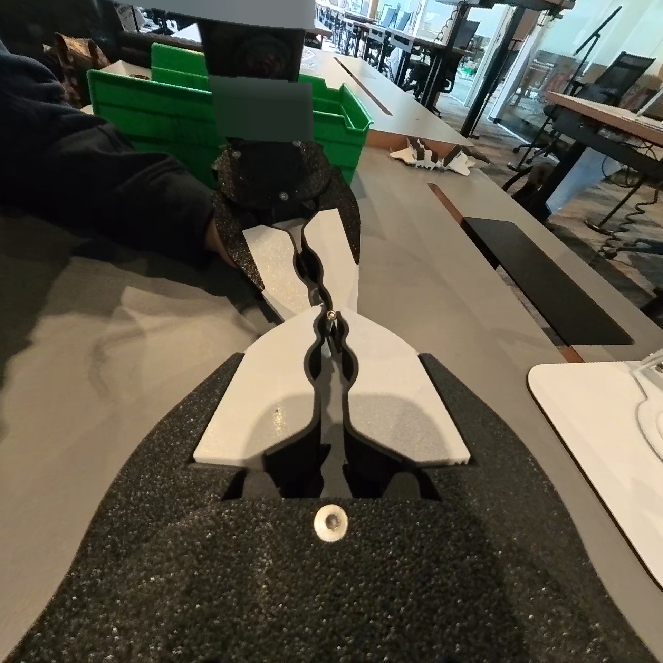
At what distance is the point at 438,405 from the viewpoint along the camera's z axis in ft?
0.248

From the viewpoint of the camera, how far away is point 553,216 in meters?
2.407

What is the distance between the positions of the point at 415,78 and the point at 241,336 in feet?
16.361

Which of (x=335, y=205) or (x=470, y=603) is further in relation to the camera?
(x=335, y=205)

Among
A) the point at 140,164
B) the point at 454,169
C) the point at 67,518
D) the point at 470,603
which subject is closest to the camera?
the point at 470,603

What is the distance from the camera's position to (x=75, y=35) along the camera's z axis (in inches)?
35.00

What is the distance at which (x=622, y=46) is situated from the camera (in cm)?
309.8

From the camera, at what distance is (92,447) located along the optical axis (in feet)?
0.514

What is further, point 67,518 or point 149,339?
point 149,339

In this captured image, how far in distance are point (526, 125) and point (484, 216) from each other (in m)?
5.486

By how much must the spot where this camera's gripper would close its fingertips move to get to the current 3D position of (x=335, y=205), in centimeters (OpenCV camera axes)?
(0.2, -7.3, 4.1)

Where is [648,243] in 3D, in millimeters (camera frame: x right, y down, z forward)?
(2364, -653, 2075)

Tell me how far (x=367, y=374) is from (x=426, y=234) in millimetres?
354

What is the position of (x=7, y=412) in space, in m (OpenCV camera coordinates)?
(-0.186, 0.046, 0.160)

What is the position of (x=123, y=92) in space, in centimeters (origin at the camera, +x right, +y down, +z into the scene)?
(-20.1, -23.1, 26.9)

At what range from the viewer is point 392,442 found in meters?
0.066

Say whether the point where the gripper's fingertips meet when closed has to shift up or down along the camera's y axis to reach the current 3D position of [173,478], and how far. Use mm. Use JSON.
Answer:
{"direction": "down", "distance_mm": 41}

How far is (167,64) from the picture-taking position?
0.411 metres

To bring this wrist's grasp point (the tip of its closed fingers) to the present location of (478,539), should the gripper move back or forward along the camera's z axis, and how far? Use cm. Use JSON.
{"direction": "back", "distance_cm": 9.7}

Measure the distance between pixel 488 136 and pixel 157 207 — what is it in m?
5.173

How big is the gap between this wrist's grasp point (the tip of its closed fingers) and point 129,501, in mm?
106

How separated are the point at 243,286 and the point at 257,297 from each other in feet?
0.062

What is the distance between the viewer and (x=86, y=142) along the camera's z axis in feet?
0.760

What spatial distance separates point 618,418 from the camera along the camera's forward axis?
9.05 inches

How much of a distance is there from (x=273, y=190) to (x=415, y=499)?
18.1 centimetres

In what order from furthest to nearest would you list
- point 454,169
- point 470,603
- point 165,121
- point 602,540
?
point 454,169
point 165,121
point 602,540
point 470,603

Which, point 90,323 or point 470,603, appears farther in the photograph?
point 90,323
